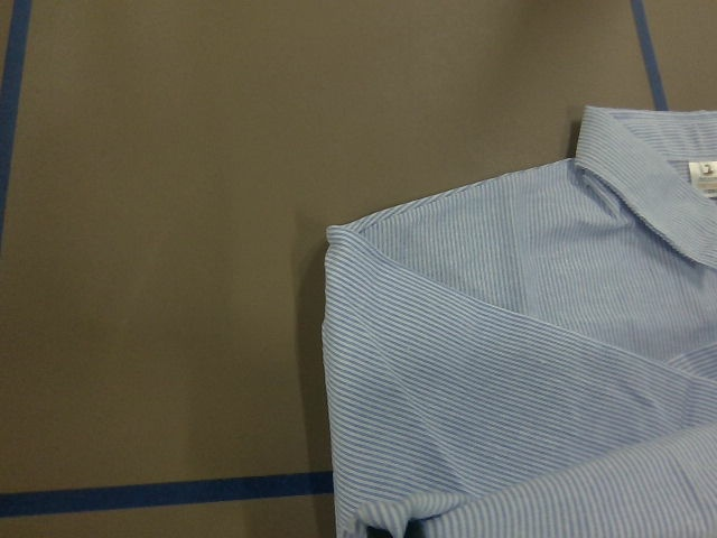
(1) I want to know how far the spot at pixel x=224, y=489 is from the camera. A rough figure will do. Tell me briefly.
Solution: Relative to the camera, the spot at pixel x=224, y=489 sits at a depth of 245 mm.
(2) I want to know how far the spot at pixel x=175, y=434 is from the camera. A rough figure will do. Tell me briefly.
Solution: Relative to the camera, the spot at pixel x=175, y=434 sits at a depth of 247 mm.
(3) I want to know how far the spot at pixel x=570, y=387 is from the camera. A rough figure will do. Tell me briefly.
Solution: Relative to the camera, the spot at pixel x=570, y=387 sits at a depth of 277 mm.
(4) I want to know how far the spot at pixel x=499, y=127 is from the camera. A rough figure will do. Tell me briefly.
Solution: Relative to the camera, the spot at pixel x=499, y=127 sits at a depth of 321 mm.
